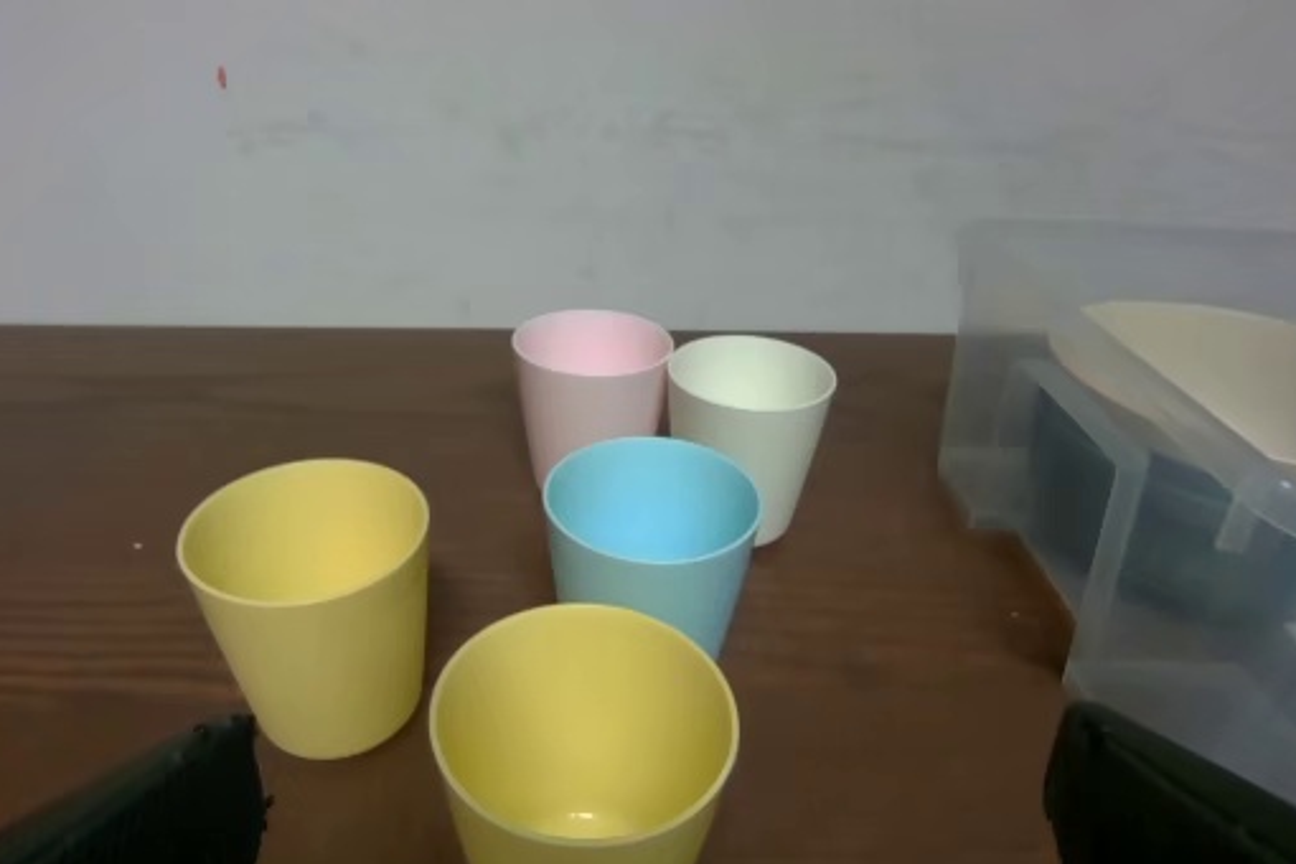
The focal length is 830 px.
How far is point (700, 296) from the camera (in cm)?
59.3
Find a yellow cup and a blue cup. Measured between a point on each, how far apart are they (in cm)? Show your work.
Yellow cup: pixel (303, 555), depth ~ 29.4 cm
Blue cup: pixel (651, 504), depth ~ 32.2 cm
Offset across the image ~ 12.6 cm
Depth offset = 32.2 - 29.4 = 2.8 cm
Straight-line distance = sqrt(offset across the image**2 + depth offset**2) = sqrt(12.6**2 + 2.8**2) = 12.9 cm
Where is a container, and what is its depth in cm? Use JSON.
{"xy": [1246, 580], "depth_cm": 23.1}
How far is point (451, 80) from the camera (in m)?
0.51
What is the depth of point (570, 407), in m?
0.36
